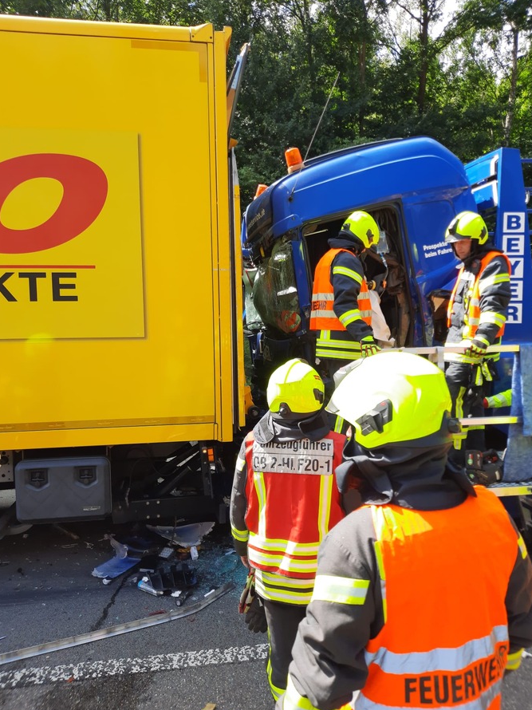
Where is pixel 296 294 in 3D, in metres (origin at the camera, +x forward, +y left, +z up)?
(4.16, -0.24, 0.48)

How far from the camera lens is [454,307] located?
370cm

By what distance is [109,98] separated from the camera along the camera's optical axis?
3022 mm

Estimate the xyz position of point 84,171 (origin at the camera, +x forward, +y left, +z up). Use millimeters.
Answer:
(3023, 1062, 1068)

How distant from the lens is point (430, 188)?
150 inches

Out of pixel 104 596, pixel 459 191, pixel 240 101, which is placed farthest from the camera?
pixel 240 101

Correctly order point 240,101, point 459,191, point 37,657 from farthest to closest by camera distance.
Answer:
point 240,101 → point 459,191 → point 37,657

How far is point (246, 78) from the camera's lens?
35.7ft

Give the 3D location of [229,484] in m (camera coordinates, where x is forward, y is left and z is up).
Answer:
(3.75, 0.27, -0.94)

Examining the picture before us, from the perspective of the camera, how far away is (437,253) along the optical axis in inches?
152

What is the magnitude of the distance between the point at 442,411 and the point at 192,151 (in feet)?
8.30

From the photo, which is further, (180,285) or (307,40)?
(307,40)

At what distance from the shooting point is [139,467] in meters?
3.72

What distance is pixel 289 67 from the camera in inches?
440

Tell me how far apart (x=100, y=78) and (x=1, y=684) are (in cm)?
323

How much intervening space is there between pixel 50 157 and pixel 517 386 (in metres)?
3.11

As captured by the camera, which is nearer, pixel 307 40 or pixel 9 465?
pixel 9 465

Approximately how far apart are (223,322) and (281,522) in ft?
5.22

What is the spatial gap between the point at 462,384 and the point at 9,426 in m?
2.79

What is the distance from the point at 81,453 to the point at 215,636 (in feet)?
4.57

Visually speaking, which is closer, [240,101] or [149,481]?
[149,481]

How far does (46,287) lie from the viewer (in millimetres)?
3027

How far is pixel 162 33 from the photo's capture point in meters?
3.03
